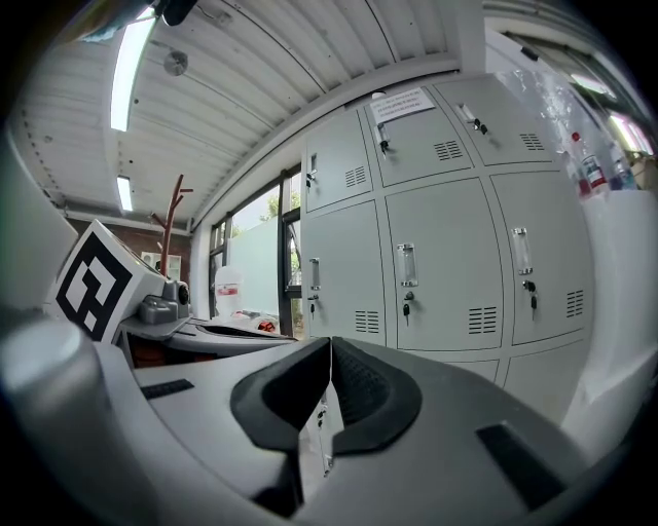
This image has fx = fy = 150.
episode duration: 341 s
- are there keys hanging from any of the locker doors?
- Yes, from several of them.
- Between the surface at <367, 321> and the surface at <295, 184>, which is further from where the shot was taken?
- the surface at <295, 184>
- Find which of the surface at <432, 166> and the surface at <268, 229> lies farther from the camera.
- the surface at <268, 229>
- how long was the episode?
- The episode lasted 341 s.
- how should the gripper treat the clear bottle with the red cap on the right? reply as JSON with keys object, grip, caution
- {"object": "clear bottle with red cap", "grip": "gentle grasp around the body, kept upright", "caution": "don't squeeze hard, the bottle may deform"}
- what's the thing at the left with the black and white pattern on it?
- It's a white box or cube with a black and white fiducial-style marker on its face.
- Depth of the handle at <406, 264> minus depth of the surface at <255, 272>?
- Close to -167.1 cm.
